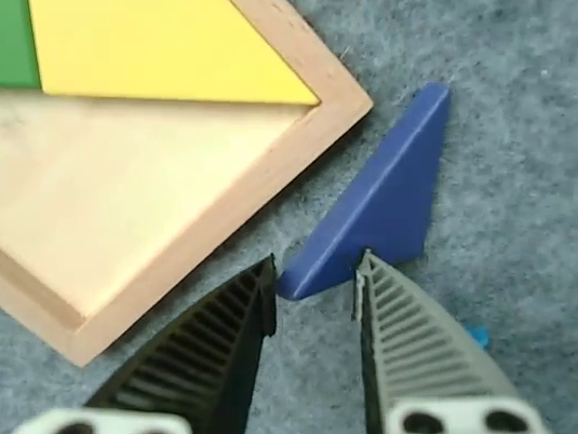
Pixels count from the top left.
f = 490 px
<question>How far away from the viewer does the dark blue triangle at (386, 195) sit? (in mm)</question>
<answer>119 mm</answer>
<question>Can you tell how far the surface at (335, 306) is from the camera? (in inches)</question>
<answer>5.8 in</answer>
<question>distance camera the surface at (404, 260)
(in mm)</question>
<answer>131 mm</answer>
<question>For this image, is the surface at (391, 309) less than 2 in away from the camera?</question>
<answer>nope</answer>
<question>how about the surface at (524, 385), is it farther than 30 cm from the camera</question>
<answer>nope</answer>
